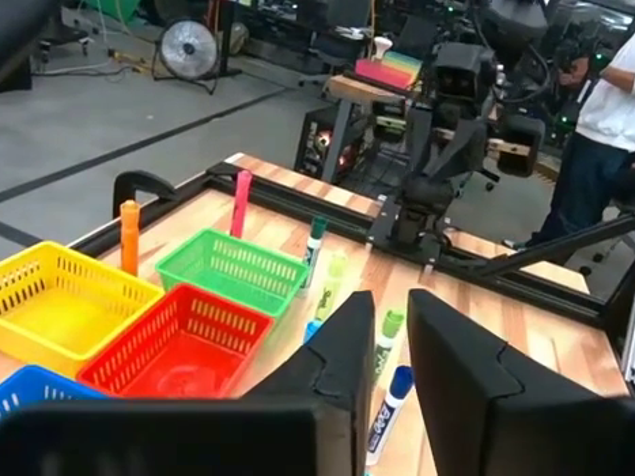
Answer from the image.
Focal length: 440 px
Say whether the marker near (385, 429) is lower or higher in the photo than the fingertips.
Lower.
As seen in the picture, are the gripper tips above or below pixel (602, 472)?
Above.
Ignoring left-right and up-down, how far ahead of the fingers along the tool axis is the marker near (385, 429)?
21.0 centimeters.
